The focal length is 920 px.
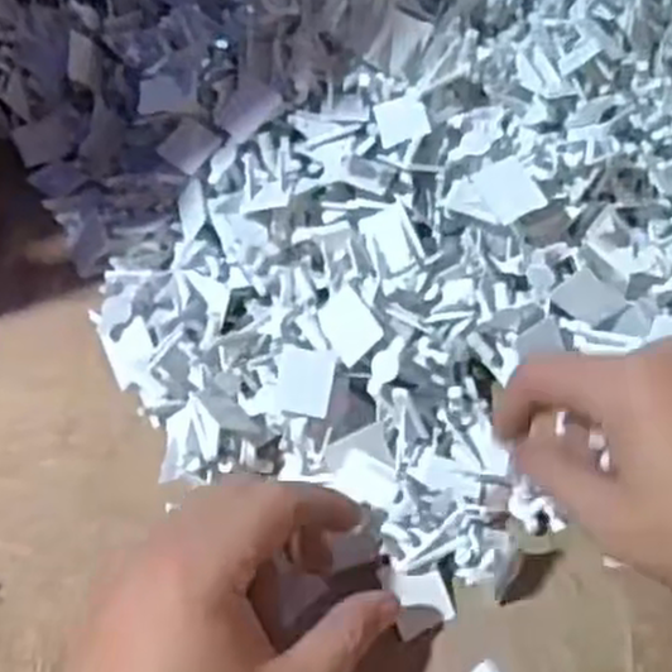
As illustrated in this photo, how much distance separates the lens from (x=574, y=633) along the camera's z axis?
366 mm

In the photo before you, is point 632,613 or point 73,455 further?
point 73,455

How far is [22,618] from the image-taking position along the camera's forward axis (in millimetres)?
403

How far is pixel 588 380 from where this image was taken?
0.318 metres

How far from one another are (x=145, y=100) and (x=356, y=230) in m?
0.135

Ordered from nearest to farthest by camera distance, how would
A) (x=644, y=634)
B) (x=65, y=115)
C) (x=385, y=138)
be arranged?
(x=644, y=634) < (x=385, y=138) < (x=65, y=115)

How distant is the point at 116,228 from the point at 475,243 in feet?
0.608

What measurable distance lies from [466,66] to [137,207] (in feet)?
0.609

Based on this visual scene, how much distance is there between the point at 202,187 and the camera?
17.92 inches

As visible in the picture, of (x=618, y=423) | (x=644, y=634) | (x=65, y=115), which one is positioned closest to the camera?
(x=618, y=423)

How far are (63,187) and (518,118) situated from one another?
0.833 feet

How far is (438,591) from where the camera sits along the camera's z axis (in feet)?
1.239

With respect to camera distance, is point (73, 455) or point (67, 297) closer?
point (73, 455)

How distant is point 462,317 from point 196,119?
0.169 meters

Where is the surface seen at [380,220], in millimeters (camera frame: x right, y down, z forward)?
(21, -53, 421)

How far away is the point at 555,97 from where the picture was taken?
45.0 cm

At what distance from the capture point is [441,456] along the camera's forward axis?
0.410m

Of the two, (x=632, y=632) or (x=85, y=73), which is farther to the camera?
(x=85, y=73)

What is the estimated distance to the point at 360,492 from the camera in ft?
1.283

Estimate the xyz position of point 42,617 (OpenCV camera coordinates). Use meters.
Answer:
(-0.120, 0.116, 0.402)

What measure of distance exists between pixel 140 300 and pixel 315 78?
136 mm

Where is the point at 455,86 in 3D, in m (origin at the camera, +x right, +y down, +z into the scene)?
(0.059, -0.122, 0.444)

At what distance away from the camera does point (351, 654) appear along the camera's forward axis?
332 millimetres
